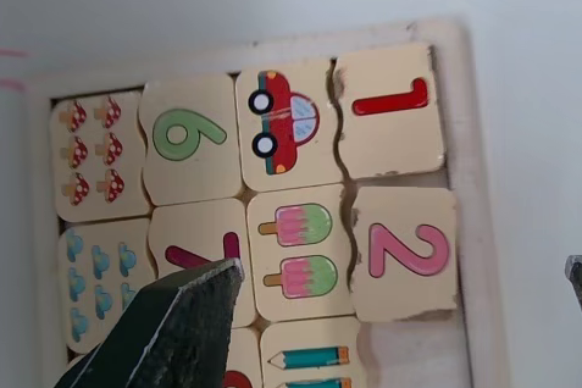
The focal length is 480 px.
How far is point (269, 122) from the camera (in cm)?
13.4
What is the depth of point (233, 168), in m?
0.134
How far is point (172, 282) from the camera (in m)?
0.078
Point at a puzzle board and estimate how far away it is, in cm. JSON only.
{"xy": [414, 364], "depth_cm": 13.1}
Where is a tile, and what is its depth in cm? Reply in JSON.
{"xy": [403, 278], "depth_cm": 12.9}
